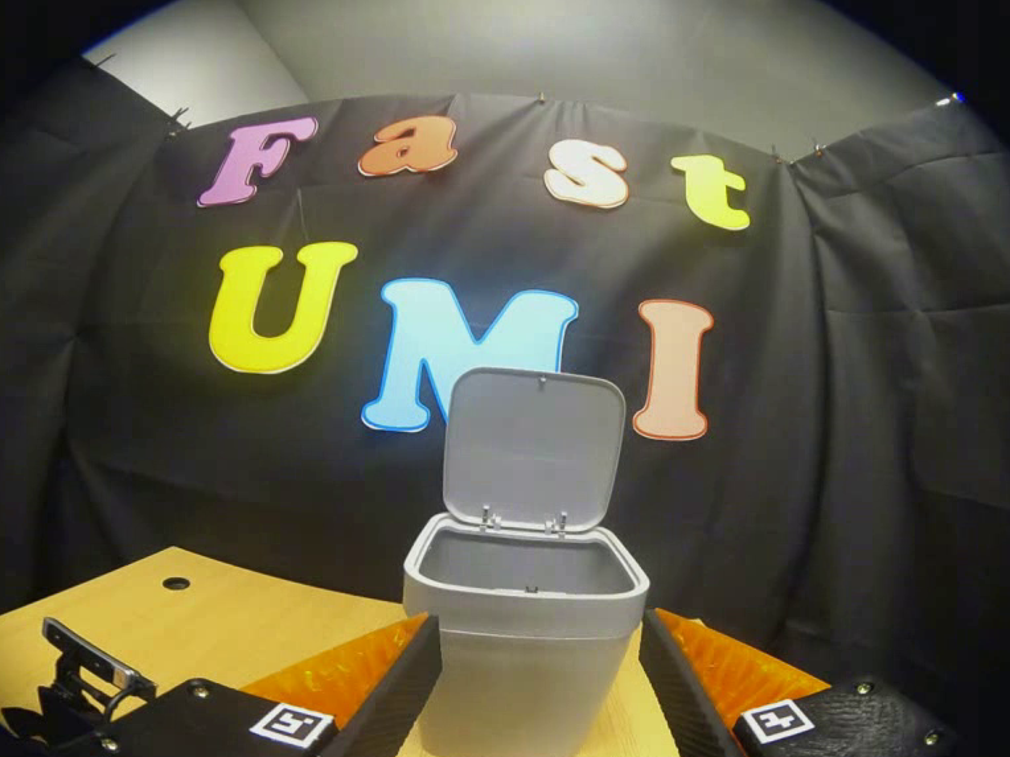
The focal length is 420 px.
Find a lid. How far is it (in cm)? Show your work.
Position in the image: (534, 432)
Endpoints: (445, 443), (618, 457)
Apparent size = sqrt((618 - 445)**2 + (457 - 443)**2) = 174 px
True size ~ 20.0 cm
Depth = focal length * true size / apparent size = 420 * 20.0 / 174 = 48.3 cm
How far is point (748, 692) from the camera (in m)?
0.083
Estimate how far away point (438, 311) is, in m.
0.712
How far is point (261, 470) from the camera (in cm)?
66.3
